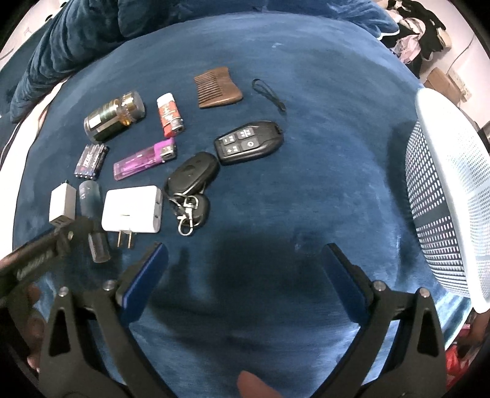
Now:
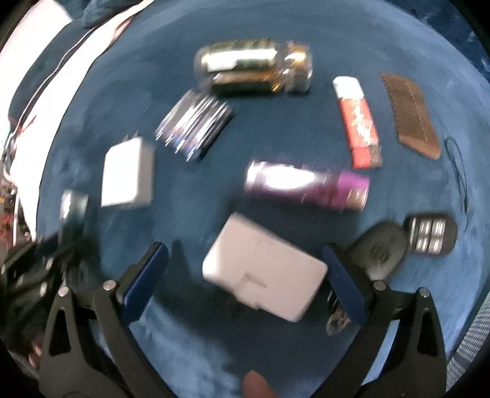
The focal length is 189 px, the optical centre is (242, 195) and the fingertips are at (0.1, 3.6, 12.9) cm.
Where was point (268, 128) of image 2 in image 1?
[125, 145]
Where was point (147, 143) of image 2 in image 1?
[72, 183]
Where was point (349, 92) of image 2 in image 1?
[163, 102]
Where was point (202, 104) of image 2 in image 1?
[93, 148]
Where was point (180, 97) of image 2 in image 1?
[83, 150]
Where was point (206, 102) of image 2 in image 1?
[95, 147]
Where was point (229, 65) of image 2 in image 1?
[99, 122]
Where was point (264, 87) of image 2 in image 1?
[120, 125]
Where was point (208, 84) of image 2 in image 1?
[93, 137]
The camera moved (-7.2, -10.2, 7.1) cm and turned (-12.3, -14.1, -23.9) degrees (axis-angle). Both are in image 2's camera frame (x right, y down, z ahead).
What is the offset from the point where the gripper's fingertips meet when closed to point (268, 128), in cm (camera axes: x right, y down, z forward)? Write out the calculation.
Same point in image 1: (125, 145)
Lens distortion: too large to triangulate
Depth by eye ≈ 13.3 cm
Right of the camera ≈ 1.9 cm
Down from the camera ≈ -5.0 cm
Offset = (right, down, depth) - fingertips = (1.9, -5.0, 13.3) - (0.1, 3.6, 12.9) = (1.8, -8.6, 0.4) cm
Would the fingertips close on that exact spot? no
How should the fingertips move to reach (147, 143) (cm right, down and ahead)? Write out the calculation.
Same point in image 1: (72, 183)
Lens distortion: too large to triangulate
Depth by eye ≈ 15.1 cm
Right of the camera ≈ -8.6 cm
Down from the camera ≈ -4.8 cm
Offset = (right, down, depth) - fingertips = (-8.6, -4.8, 15.1) - (0.1, 3.6, 12.9) = (-8.7, -8.4, 2.2) cm
Would the fingertips close on that exact spot? no
